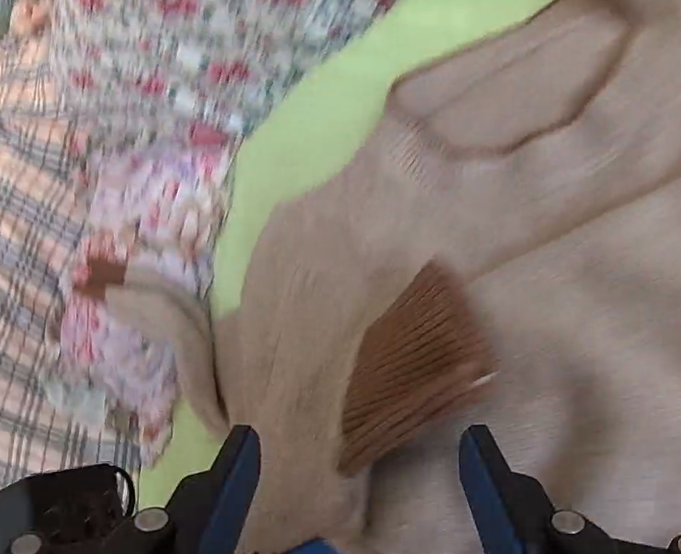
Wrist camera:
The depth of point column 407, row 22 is 288 millimetres.
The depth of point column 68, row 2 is 368 millimetres.
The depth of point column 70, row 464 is 476 millimetres.
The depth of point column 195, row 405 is 353 millimetres.
